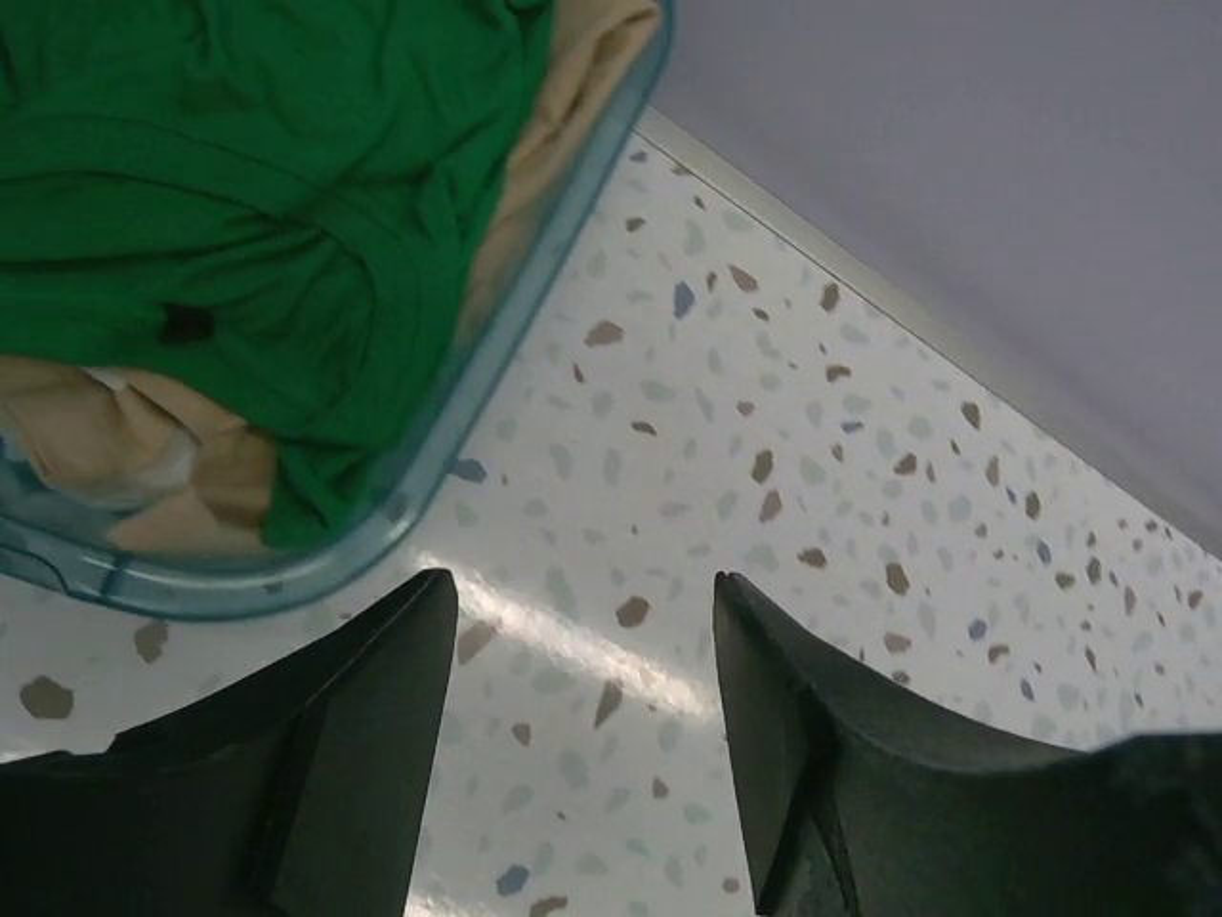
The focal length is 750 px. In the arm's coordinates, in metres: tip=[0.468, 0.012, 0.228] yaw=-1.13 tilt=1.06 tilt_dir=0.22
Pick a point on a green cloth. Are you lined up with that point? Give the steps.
Green cloth: pixel (281, 167)
Spot straight below the gripper: (430, 591)
Offset right in the picture ≈ -0.072 m
Offset up in the picture ≈ 0.155 m
Picture right, in the arm's axes = (cos(yaw), sin(yaw)) = (cos(-1.13), sin(-1.13)) = (0.427, -0.904)
Picture up, in the arm's axes = (-sin(yaw), cos(yaw)) = (0.904, 0.427)
Move = offset right × picture right + offset up × picture up = -0.072 × (0.427, -0.904) + 0.155 × (0.904, 0.427) = (0.109, 0.131) m
Target = tip + move = (0.468, 0.012) + (0.109, 0.131) = (0.577, 0.143) m
Distance to move = √(0.109² + 0.131²) = 0.170 m
Lined up (within 0.02 m)? 0.170 ≥ 0.02, so no
